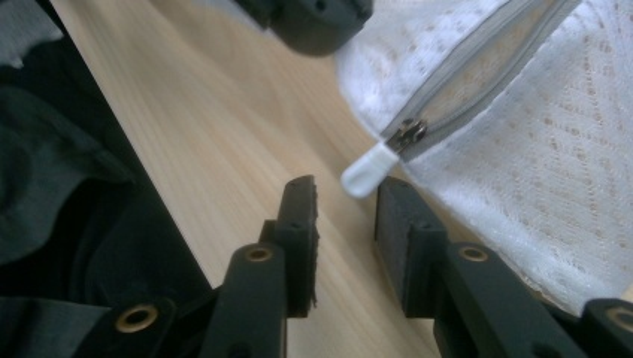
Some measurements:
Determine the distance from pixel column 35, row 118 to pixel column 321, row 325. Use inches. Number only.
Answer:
10.9
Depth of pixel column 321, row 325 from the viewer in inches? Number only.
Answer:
4.6
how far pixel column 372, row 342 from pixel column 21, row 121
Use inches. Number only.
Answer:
11.8
